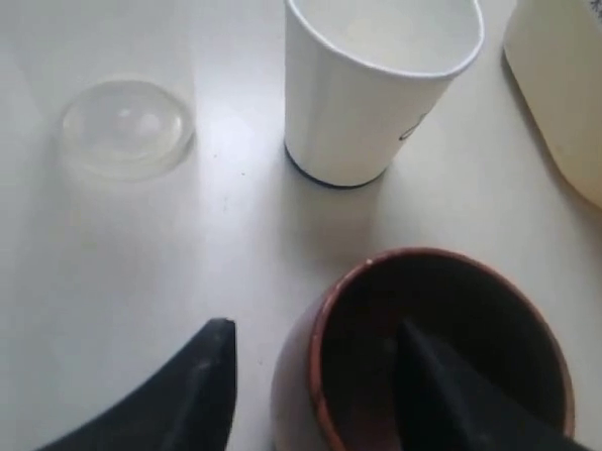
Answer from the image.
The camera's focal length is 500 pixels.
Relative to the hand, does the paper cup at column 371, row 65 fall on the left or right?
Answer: Right.
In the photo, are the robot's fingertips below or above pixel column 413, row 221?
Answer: In the photo, the robot's fingertips are below pixel column 413, row 221.
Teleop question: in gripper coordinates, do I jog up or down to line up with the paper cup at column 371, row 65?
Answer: It's up in the gripper's frame.
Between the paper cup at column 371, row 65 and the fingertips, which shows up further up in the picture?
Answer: The paper cup at column 371, row 65 is further up in the picture.
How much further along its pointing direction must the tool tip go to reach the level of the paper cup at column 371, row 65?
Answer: It's 2.3 in.
